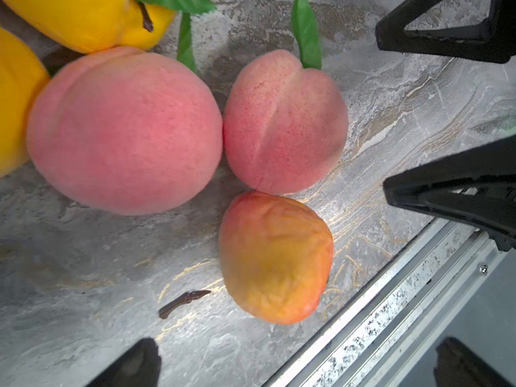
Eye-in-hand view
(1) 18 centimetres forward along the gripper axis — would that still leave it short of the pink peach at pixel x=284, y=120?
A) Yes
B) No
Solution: B
